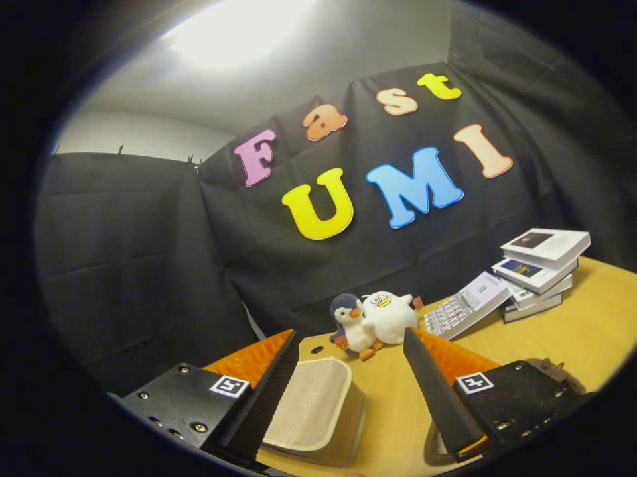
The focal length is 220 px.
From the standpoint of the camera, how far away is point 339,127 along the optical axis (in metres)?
0.929

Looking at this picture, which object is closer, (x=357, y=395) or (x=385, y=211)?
(x=357, y=395)

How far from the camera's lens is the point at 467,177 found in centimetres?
70.9

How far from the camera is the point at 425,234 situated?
0.804 meters

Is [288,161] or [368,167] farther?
[288,161]

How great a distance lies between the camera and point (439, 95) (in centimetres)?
70.3

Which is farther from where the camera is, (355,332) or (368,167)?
(368,167)

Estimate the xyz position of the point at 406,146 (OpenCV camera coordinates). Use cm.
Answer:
(36.2, -46.7, 80.8)

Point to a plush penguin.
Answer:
(348, 324)

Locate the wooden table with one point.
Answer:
(590, 331)

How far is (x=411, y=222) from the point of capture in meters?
0.829

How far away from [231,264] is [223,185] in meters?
0.507

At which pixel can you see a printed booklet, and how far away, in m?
(464, 308), 0.444 m

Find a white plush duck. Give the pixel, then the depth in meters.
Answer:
[388, 315], 0.556 meters

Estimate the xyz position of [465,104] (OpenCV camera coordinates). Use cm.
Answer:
(64.9, -75.5, 65.4)

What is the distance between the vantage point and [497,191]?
25.68 inches

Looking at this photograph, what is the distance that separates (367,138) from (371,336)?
0.914 metres

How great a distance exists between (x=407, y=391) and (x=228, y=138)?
109.68 inches

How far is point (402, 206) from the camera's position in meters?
0.836

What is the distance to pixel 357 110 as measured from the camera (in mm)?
888

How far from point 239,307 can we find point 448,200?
3.866 ft
